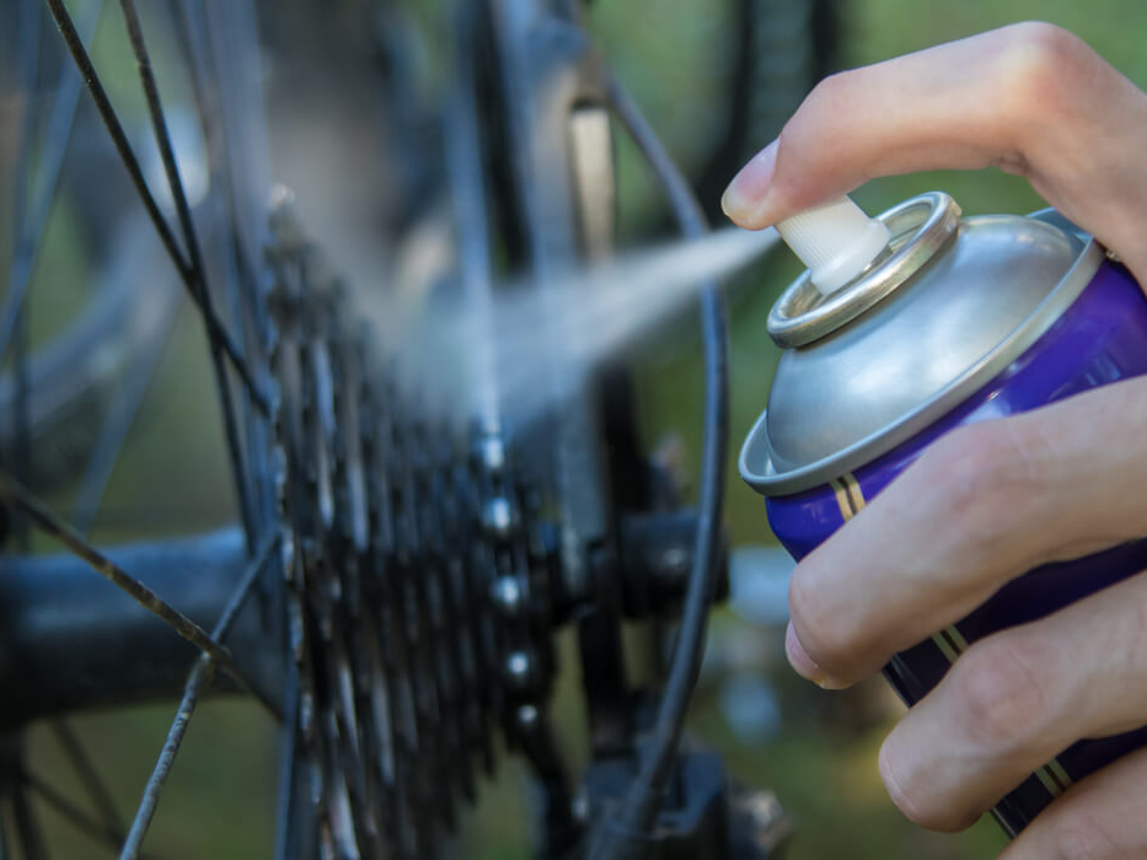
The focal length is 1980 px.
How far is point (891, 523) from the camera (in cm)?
28.6
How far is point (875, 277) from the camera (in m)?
0.308
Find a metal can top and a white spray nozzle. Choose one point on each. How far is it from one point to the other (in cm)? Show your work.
Metal can top: pixel (910, 336), depth ≈ 30.5 cm
White spray nozzle: pixel (834, 243), depth ≈ 31.6 cm
Offset in the image plane ≈ 1.8 cm
Depth offset = 31.6 - 30.5 = 1.1 cm
Total distance = √(offset in the image plane² + depth offset²) = √(1.8² + 1.1²) = 2.1 cm
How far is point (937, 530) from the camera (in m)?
0.283
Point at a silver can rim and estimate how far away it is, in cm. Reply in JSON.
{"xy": [934, 404], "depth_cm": 29.7}
